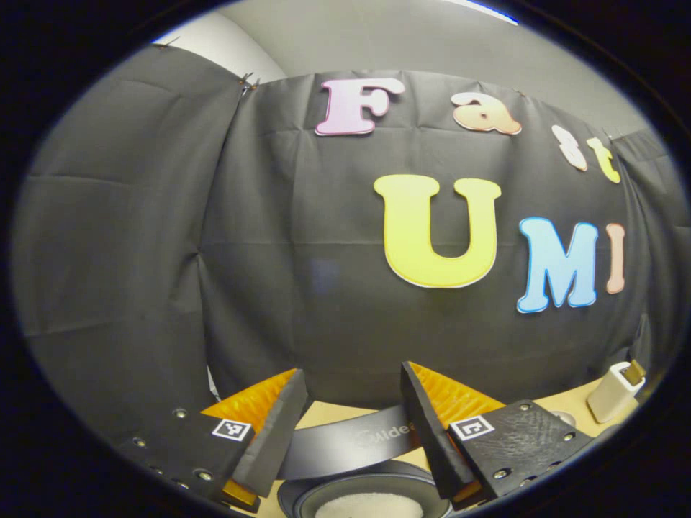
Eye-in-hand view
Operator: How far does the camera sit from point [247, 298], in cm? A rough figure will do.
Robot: Maybe 60 cm.
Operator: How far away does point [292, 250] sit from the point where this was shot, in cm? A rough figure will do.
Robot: Roughly 59 cm.
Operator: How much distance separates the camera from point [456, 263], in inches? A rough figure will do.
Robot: It's 20 in away.
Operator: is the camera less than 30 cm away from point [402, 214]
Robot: no
